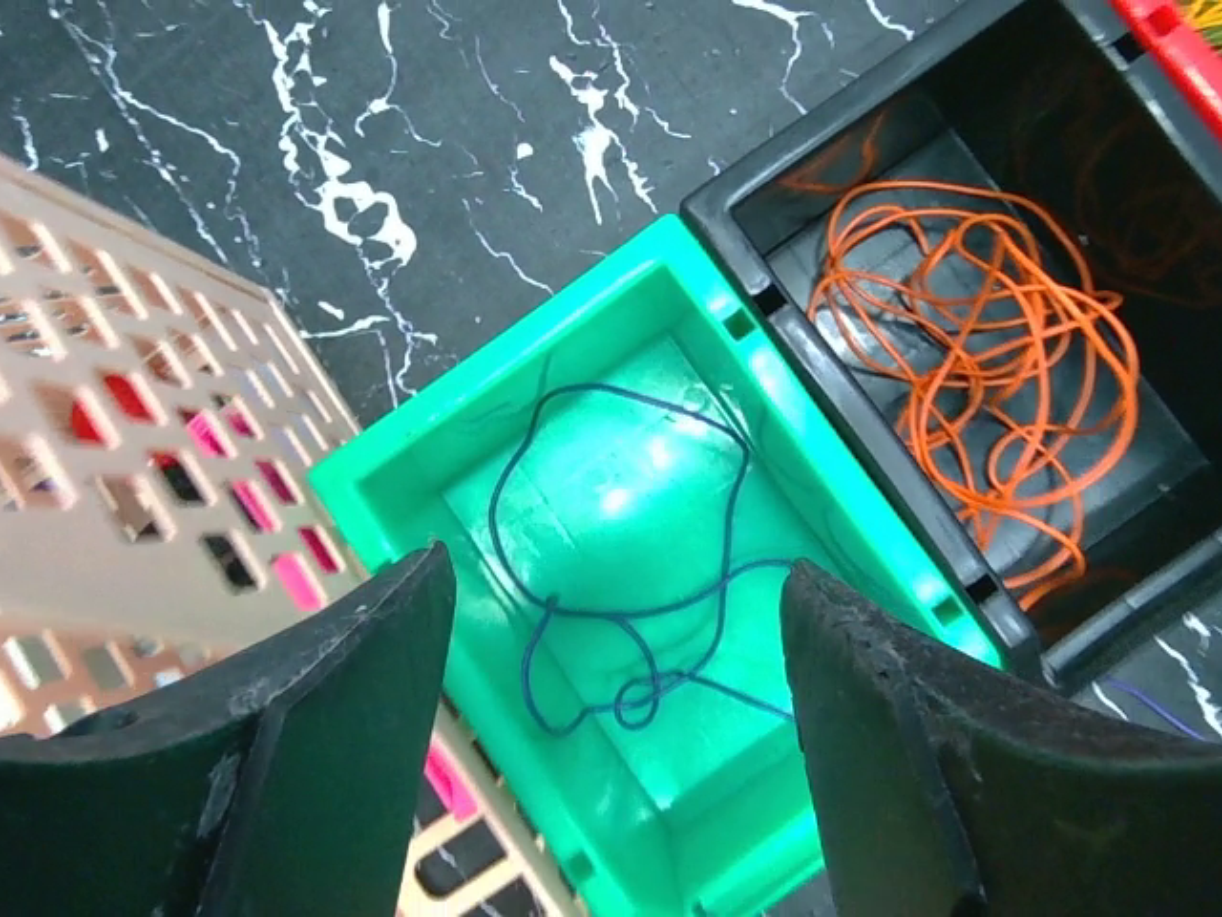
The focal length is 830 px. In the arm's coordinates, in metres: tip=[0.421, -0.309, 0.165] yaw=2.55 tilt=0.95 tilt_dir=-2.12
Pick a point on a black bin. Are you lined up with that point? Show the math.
Black bin: pixel (1022, 104)
Going straight down, the gripper lands at: (639, 546)
Offset right in the picture ~ 0.117 m
Offset up in the picture ~ 0.133 m
Picture right, in the arm's axes = (cos(yaw), sin(yaw)) = (cos(2.55), sin(2.55)) = (-0.830, 0.558)
Picture up, in the arm's axes = (-sin(yaw), cos(yaw)) = (-0.558, -0.830)
Move = offset right * picture right + offset up * picture up = 0.117 * (-0.830, 0.558) + 0.133 * (-0.558, -0.830) = (-0.171, -0.045) m
Target = tip + move = (0.421, -0.309) + (-0.171, -0.045) = (0.250, -0.354) m
Length of the move = sqrt((-0.171)**2 + (-0.045)**2) = 0.177 m
Lined up (within 0.02 m)? 0.177 >= 0.02, so no
